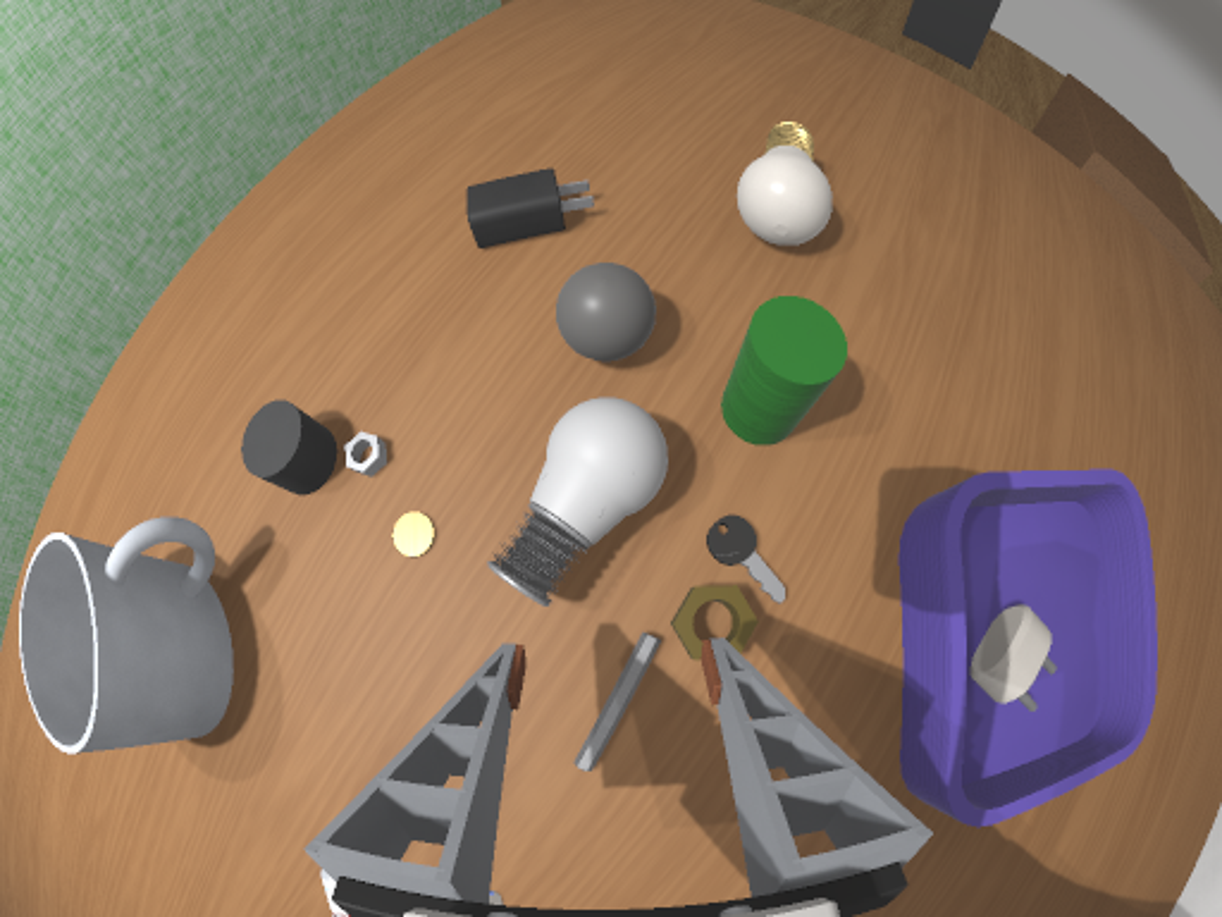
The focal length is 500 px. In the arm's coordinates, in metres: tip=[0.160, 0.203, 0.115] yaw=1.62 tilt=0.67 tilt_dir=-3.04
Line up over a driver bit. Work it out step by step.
Driver bit: at (616, 703)
Going straight down, the gripper lands at: (617, 643)
Offset right in the image ≈ 0.000 m
Offset up in the image ≈ -0.021 m
Image right, in the arm's axes = (cos(yaw), sin(yaw)) = (cos(1.62), sin(1.62)) = (-0.049, 0.999)
Image up, in the arm's axes = (-sin(yaw), cos(yaw)) = (-0.999, -0.049)
Move = offset right × image right + offset up × image up = 0.000 × (-0.049, 0.999) + (-0.021) × (-0.999, -0.049) = (0.021, 0.001) m
Goal = tip + move = (0.160, 0.203) + (0.021, 0.001) = (0.181, 0.204) m
Length of the move = √(0.021² + 0.001²) = 0.021 m
Already lined up (within 0.02 m)? 0.021 ≥ 0.02, so no
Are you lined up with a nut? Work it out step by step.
Nut: at (719, 593)
Going straight down, the gripper lands at: (617, 643)
Offset right in the image ≈ 0.036 m
Offset up in the image ≈ 0.016 m
Image right, in the arm's axes = (cos(yaw), sin(yaw)) = (cos(1.62), sin(1.62)) = (-0.049, 0.999)
Image up, in the arm's axes = (-sin(yaw), cos(yaw)) = (-0.999, -0.049)
Move = offset right × image right + offset up × image up = 0.036 × (-0.049, 0.999) + 0.016 × (-0.999, -0.049) = (-0.018, 0.035) m
Goal = tip + move = (0.160, 0.203) + (-0.018, 0.035) = (0.142, 0.238) m
Length of the move = √((-0.018)² + 0.035²) = 0.039 m
Lined up (within 0.02 m)? 0.039 ≥ 0.02, so no
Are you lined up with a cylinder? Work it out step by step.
Cylinder: at (781, 368)
Going straight down, the gripper lands at: (617, 643)
Offset right in the image ≈ 0.053 m
Offset up in the image ≈ 0.078 m
Image right, in the arm's axes = (cos(yaw), sin(yaw)) = (cos(1.62), sin(1.62)) = (-0.049, 0.999)
Image up, in the arm's axes = (-sin(yaw), cos(yaw)) = (-0.999, -0.049)
Move = offset right × image right + offset up × image up = 0.053 × (-0.049, 0.999) + 0.078 × (-0.999, -0.049) = (-0.081, 0.049) m
Goal = tip + move = (0.160, 0.203) + (-0.081, 0.049) = (0.079, 0.252) m
Length of the move = √((-0.081)² + 0.049²) = 0.095 m
Lined up (within 0.02 m)? 0.095 ≥ 0.02, so no
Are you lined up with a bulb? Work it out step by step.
Bulb: at (583, 490)
Going straight down, the gripper lands at: (617, 643)
Offset right in the image ≈ -0.009 m
Offset up in the image ≈ 0.048 m
Image right, in the arm's axes = (cos(yaw), sin(yaw)) = (cos(1.62), sin(1.62)) = (-0.049, 0.999)
Image up, in the arm's axes = (-sin(yaw), cos(yaw)) = (-0.999, -0.049)
Move = offset right × image right + offset up × image up = -0.009 × (-0.049, 0.999) + 0.048 × (-0.999, -0.049) = (-0.048, -0.011) m
Goal = tip + move = (0.160, 0.203) + (-0.048, -0.011) = (0.112, 0.192) m
Length of the move = √((-0.048)² + (-0.011)²) = 0.049 m
Lined up (within 0.02 m)? 0.049 ≥ 0.02, so no
